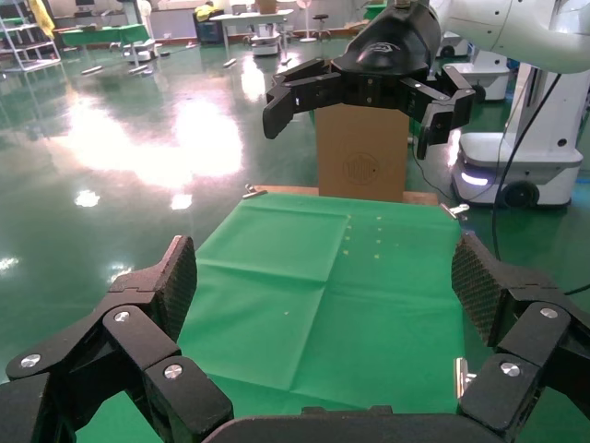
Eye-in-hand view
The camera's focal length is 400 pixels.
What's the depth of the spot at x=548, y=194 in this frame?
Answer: 2.39 m
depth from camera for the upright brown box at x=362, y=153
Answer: 1.96 m
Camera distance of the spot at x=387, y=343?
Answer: 0.72 m
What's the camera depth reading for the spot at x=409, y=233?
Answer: 1.01 m
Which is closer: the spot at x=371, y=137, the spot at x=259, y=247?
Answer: the spot at x=259, y=247
